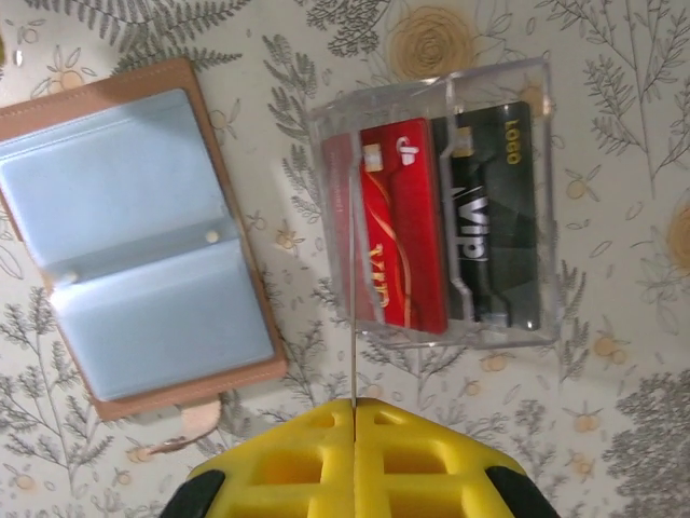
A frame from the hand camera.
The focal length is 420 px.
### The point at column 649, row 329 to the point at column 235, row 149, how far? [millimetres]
About 239 millimetres

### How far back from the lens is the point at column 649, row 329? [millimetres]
About 229 millimetres

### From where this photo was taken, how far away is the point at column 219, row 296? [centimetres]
About 20.4 centimetres

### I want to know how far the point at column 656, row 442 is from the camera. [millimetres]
About 245 millimetres

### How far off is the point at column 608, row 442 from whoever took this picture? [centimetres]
About 24.4 centimetres

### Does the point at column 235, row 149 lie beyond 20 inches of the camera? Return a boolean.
False

